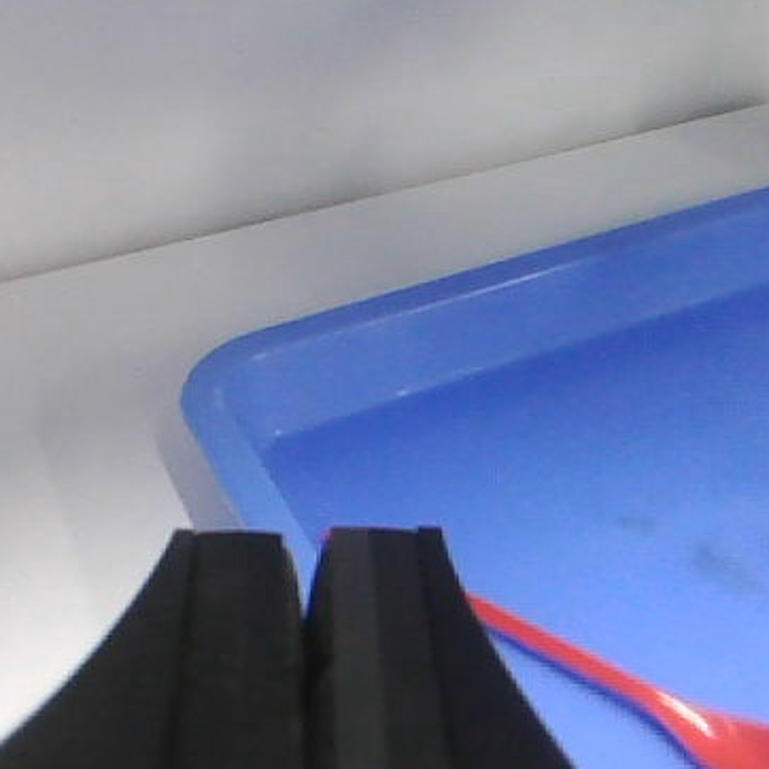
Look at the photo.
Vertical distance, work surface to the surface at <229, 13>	10 cm.
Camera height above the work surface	23 cm.
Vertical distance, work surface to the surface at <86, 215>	3 cm.
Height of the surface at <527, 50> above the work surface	6 cm.
